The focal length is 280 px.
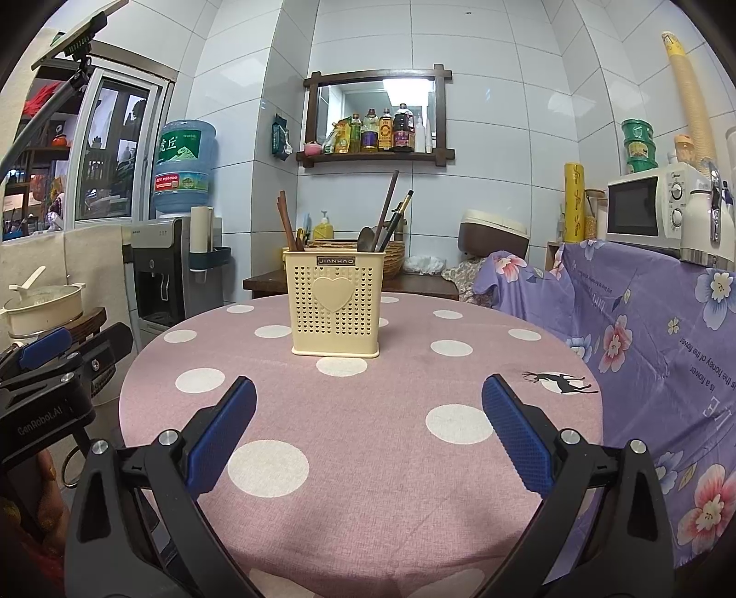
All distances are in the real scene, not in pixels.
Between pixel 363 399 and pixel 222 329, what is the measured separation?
341 millimetres

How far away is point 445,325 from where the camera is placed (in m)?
0.563

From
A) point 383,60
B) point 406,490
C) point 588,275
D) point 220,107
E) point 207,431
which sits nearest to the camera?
point 207,431

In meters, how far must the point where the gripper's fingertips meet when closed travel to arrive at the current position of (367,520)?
0.116

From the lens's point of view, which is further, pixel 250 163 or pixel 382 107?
pixel 382 107

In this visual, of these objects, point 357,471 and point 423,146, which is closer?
point 357,471

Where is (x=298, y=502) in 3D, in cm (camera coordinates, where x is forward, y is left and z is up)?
(16.0, 5.1, -14.8)

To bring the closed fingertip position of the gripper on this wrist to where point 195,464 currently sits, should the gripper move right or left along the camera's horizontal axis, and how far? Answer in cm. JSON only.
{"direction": "left", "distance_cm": 4.9}

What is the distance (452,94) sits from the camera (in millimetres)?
1098

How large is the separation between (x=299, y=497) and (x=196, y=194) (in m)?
1.116

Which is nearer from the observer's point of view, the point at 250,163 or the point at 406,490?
the point at 406,490

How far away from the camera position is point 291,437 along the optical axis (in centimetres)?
23.3

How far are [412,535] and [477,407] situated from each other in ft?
0.587

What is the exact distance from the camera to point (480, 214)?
1.037 m

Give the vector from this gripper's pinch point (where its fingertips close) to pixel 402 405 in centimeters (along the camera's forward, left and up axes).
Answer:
(16.6, -3.6, -8.3)

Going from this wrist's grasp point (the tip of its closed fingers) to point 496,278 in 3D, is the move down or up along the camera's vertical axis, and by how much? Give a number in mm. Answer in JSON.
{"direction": "up", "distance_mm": 92}

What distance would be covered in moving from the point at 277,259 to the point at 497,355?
42.96 inches

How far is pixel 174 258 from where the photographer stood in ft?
2.694

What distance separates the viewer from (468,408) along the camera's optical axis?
0.927 ft

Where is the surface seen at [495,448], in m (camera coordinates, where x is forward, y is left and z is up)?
(0.214, -0.116, -0.139)

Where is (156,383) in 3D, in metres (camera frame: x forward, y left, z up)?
(0.281, 0.279, -0.114)

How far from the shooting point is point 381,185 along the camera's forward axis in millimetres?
1284

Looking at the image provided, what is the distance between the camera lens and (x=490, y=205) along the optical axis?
1.197 meters

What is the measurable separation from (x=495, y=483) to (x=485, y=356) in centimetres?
26.1

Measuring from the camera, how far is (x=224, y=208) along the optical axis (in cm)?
104.3

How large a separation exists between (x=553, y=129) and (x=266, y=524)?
1.671 metres

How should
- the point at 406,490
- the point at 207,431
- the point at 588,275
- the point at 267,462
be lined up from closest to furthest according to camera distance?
the point at 207,431 → the point at 406,490 → the point at 267,462 → the point at 588,275
